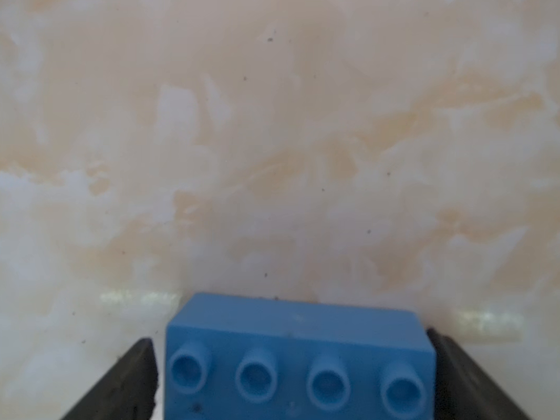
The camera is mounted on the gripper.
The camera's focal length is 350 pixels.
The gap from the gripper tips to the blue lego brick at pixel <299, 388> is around 1.9 centimeters.
